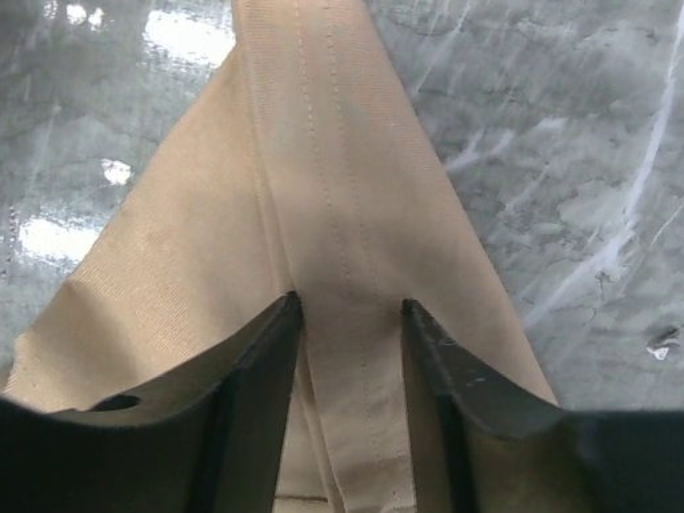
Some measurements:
**Question:** Tell me how far into the scene point (184,7) sits, measured from the camera. [cm] No need to be exact. Number only.
**Answer:** 13

**Question:** How long would a straight line from point (491,9) to point (206,27) be in cm? No need to be exact. Number only.
**Answer:** 7

**Question:** Estimate depth: point (238,239). [cm] No need to be exact. Number only.
**Answer:** 15

**Question:** the camera and point (491,9) more than 30 centimeters apart? Write 1 for yes and 0 for no.
**Answer:** 0

**Question:** Is it more than 7.8 centimeters from the camera to point (206,27)? Write 1 for yes and 0 for no.
**Answer:** 1

**Question:** Depth estimate for point (282,0), please. [cm] No need to be exact. Number only.
**Answer:** 13

